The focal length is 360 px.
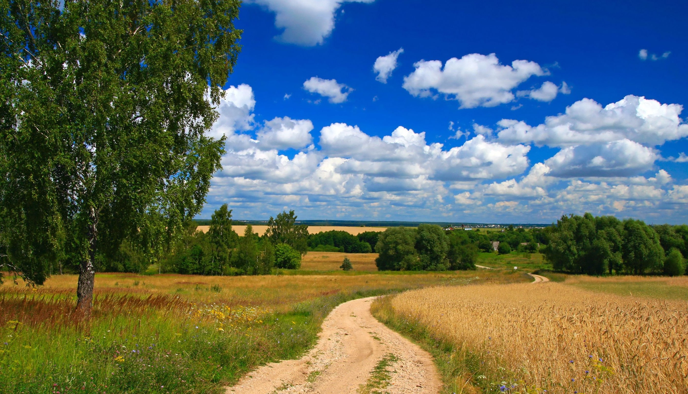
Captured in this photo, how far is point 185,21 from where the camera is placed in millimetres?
12000

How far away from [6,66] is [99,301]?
6890 mm

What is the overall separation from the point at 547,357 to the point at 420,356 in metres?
3.98

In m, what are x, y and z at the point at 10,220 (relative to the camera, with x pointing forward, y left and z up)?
(9.88, 9.06, -0.63)

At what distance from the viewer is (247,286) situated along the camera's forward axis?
38.3 m

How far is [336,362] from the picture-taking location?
31.8 ft

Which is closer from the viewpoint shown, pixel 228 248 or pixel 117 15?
pixel 117 15

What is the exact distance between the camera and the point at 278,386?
7.12m

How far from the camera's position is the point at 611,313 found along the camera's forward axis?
10.9m

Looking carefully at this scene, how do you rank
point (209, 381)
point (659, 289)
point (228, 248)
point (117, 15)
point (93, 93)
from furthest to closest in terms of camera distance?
point (228, 248) → point (659, 289) → point (117, 15) → point (93, 93) → point (209, 381)

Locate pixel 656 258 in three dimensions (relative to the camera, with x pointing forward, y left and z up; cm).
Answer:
(6316, -5425, -1073)

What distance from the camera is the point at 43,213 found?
9.69 meters

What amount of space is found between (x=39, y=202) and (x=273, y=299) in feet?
57.1

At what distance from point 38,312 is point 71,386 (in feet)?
14.8

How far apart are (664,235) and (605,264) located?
14.7m

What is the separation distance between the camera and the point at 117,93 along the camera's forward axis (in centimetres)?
956

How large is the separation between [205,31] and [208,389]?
1151 centimetres

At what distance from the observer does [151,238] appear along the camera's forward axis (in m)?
10.8

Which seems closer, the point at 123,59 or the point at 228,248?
the point at 123,59

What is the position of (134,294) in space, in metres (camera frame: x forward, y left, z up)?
(17.69, 10.21, -4.75)

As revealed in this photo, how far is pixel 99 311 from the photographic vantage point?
31.8ft

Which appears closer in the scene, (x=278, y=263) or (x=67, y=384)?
(x=67, y=384)

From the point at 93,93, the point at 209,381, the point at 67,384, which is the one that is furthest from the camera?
the point at 93,93
